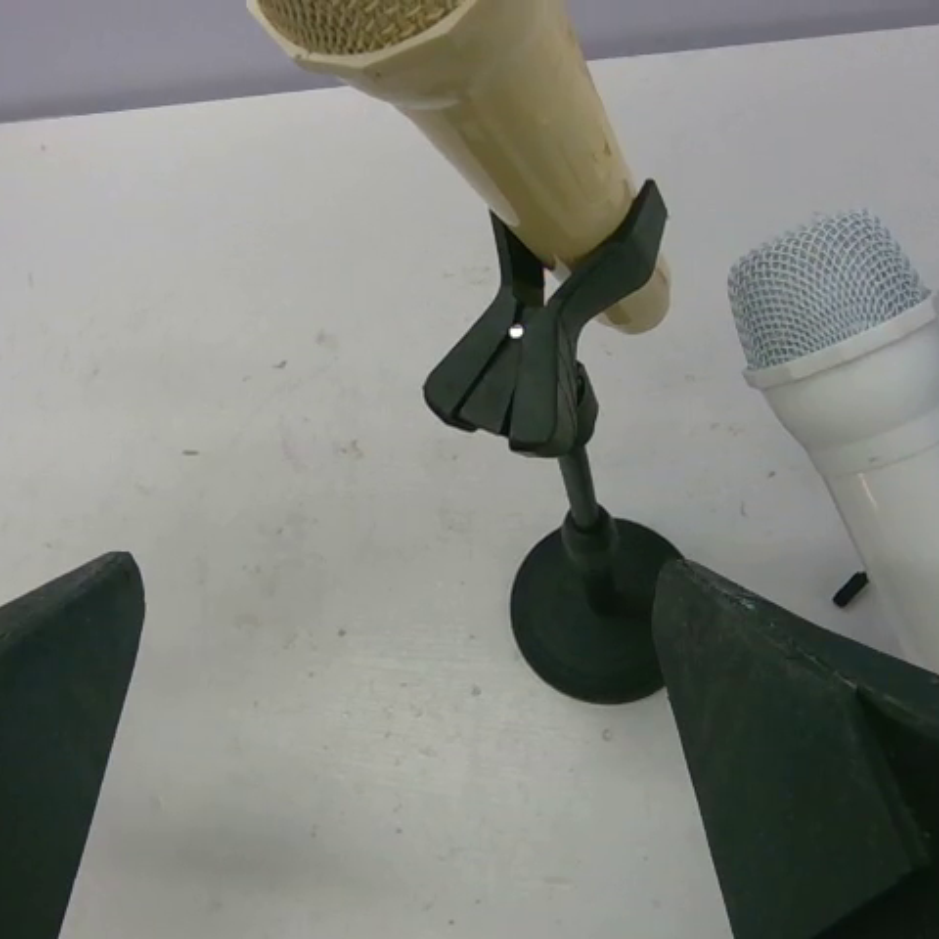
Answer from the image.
1. Is the white microphone at (x=836, y=308) rightward of where the gripper currently is? Reply YES or NO.
YES
2. Along the gripper's forward direction, how far do the fingertips have left to the white microphone at (x=836, y=308) (millimeters)? No need to be exact. Answer in a sentence.
It's 78 mm.
3. What's the left-right separation from the fingertips to the yellow microphone at (x=472, y=63) (millimeters)? No need to be exact. Tell me briefly.
Best guess: 13 mm to the right.
4. What's the depth to the yellow microphone at (x=472, y=63) (millimeters)? No need to be exact. Answer in a sentence.
Its depth is about 134 mm.
